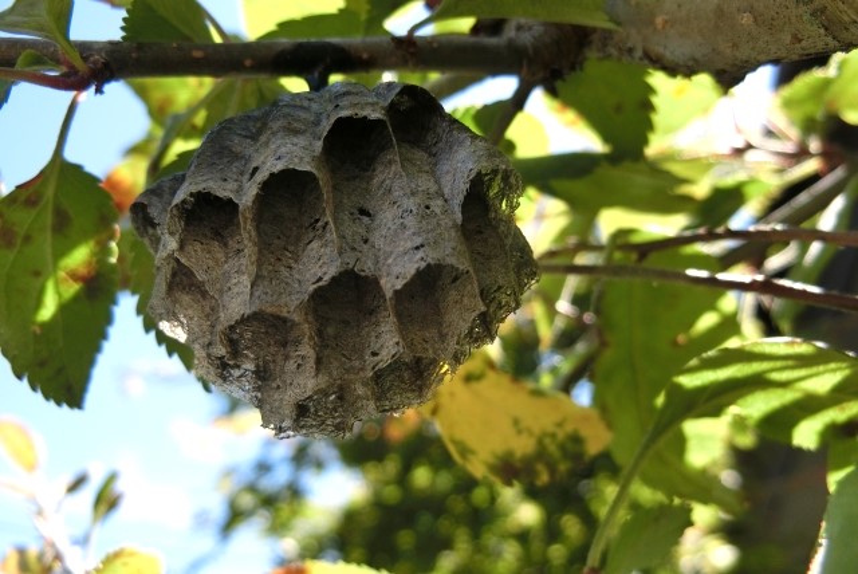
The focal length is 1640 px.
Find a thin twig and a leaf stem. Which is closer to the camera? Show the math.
Thin twig: at (797, 211), depth ≈ 20.3 cm
Leaf stem: at (617, 506), depth ≈ 15.0 cm
Compare the depths: 15.0 < 20.3
Closer: leaf stem
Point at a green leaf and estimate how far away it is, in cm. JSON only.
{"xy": [652, 365], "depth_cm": 17.2}
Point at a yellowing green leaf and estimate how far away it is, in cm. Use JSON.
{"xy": [512, 425], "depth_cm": 17.6}
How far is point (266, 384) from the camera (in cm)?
13.3
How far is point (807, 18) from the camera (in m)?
0.126
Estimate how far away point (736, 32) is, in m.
0.133
